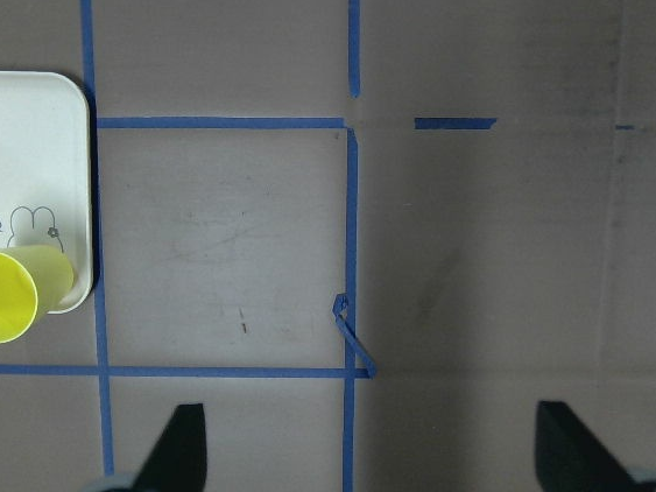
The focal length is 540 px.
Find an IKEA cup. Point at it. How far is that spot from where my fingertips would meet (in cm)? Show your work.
Where the fingertips would meet: pixel (373, 408), depth ≈ 16.0 cm
IKEA cup: pixel (6, 287), depth ≈ 48.1 cm
Ahead = object depth − fingertip depth = 48.1 − 16.0 = 32.1 cm
Right of the fingertips ≈ -30.5 cm
Down from the fingertips ≈ 0.9 cm
Distance = √(ahead² + right² + down²) = √(32.1² + (-30.5)² + 0.9²) = 44.3 cm
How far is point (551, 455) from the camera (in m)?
0.135
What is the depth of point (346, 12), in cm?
47.7
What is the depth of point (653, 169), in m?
0.492
